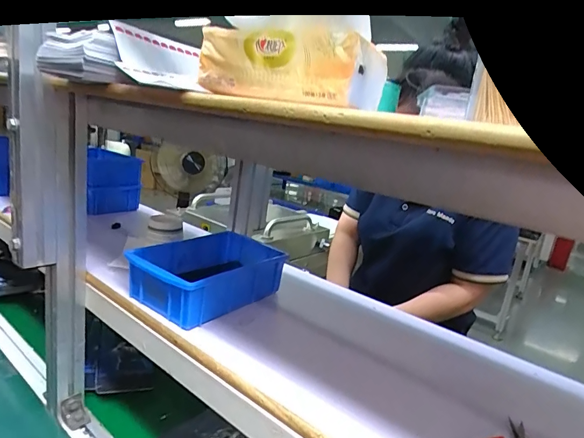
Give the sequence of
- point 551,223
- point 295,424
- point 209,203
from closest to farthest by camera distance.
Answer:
point 551,223 → point 295,424 → point 209,203

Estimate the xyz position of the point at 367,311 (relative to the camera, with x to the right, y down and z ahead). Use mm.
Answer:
(110, 134, 570)

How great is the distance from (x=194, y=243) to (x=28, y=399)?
369 mm

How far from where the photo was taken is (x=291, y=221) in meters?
1.55

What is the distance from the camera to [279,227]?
1495mm

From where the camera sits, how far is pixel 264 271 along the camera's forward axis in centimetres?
55.1

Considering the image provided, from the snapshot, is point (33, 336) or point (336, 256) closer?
point (33, 336)

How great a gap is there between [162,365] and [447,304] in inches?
23.03

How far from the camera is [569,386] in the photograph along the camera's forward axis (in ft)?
1.48

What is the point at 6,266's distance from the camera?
938 millimetres

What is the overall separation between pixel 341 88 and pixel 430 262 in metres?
0.63

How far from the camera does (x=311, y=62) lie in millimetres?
277

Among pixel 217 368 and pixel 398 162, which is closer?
pixel 398 162

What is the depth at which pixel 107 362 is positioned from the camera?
0.68 meters

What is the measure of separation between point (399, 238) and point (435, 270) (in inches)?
3.92

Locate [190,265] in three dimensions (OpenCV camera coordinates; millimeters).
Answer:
(-158, 73, 612)

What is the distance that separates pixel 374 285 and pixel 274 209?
1096 millimetres

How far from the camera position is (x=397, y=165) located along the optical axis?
0.886 ft

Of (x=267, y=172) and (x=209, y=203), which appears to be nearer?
(x=267, y=172)

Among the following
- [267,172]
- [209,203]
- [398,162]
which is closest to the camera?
[398,162]

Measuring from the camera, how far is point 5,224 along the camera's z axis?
0.78 m

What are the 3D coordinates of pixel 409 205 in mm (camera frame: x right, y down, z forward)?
(261, -30, 870)

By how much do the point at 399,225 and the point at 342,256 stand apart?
0.21 metres
